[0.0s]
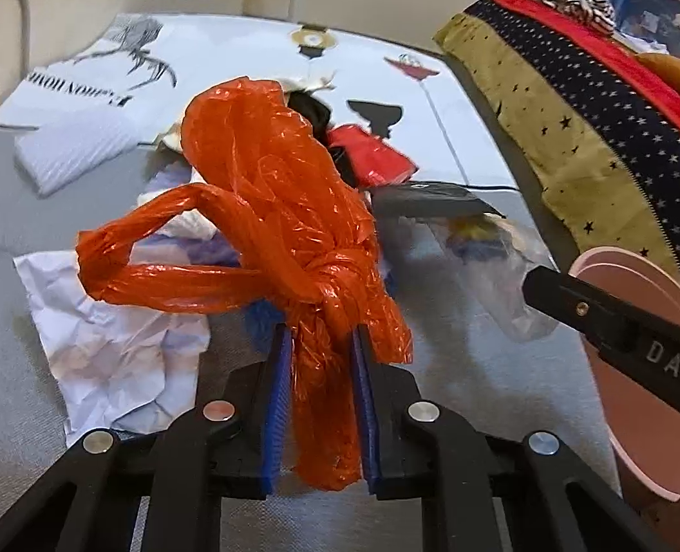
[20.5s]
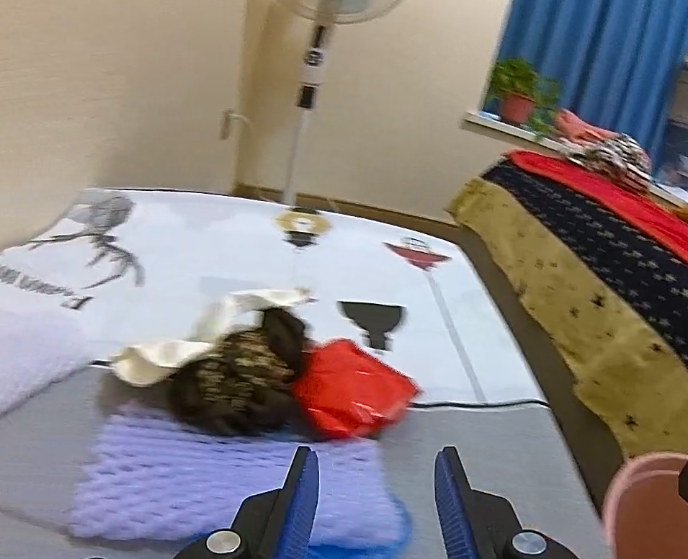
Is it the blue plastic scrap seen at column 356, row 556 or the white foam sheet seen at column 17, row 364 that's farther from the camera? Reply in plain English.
As for the blue plastic scrap seen at column 356, row 556 and the white foam sheet seen at column 17, row 364, the farther away is the white foam sheet.
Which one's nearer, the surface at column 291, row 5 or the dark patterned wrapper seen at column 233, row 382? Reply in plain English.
Of the surface at column 291, row 5 and the dark patterned wrapper seen at column 233, row 382, the lower depth value goes to the dark patterned wrapper seen at column 233, row 382.
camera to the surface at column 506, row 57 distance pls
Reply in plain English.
The estimated depth of the surface at column 506, row 57 from the camera is 187.7cm.
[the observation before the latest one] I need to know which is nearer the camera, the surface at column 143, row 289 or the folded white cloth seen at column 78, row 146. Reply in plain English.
Between the surface at column 143, row 289 and the folded white cloth seen at column 78, row 146, the one that comes first in depth is the surface at column 143, row 289.
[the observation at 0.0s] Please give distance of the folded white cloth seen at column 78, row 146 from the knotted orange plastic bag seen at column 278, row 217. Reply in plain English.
The estimated distance from the knotted orange plastic bag seen at column 278, row 217 to the folded white cloth seen at column 78, row 146 is 20.6cm.
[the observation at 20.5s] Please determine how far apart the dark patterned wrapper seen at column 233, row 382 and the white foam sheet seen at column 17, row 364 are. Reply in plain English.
Taking depth into account, the dark patterned wrapper seen at column 233, row 382 and the white foam sheet seen at column 17, row 364 are 14.0cm apart.
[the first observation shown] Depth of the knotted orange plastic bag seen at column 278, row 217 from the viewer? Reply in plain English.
The z-distance from the camera to the knotted orange plastic bag seen at column 278, row 217 is 11.1cm.
